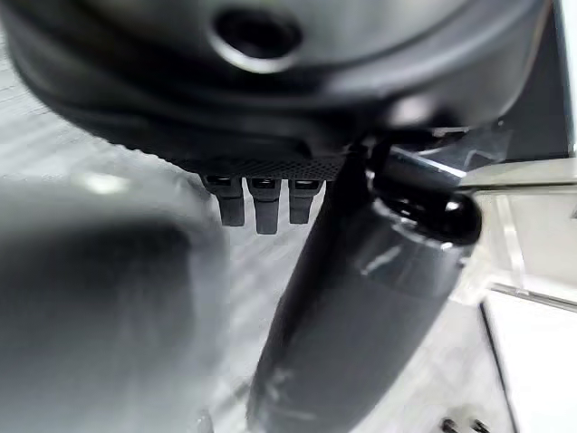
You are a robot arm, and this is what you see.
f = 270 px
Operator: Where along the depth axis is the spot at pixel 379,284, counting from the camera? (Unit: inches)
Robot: 2.4 in.
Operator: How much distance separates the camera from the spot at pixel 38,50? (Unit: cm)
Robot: Around 4.9 cm.
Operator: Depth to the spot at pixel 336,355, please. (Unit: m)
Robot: That's 0.073 m.
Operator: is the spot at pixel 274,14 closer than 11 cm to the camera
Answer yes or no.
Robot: Yes.
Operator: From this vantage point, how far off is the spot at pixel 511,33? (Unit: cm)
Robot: Maybe 4.5 cm.
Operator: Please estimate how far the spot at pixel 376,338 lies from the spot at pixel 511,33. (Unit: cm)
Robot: Best guess: 6.6 cm.
